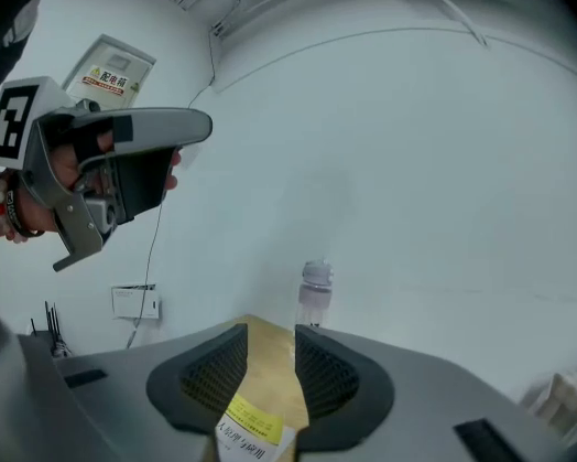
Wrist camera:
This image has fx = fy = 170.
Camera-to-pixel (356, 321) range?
Looks like 459mm.
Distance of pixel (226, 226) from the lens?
That's 758mm.
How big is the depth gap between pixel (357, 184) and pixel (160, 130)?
By about 427mm.
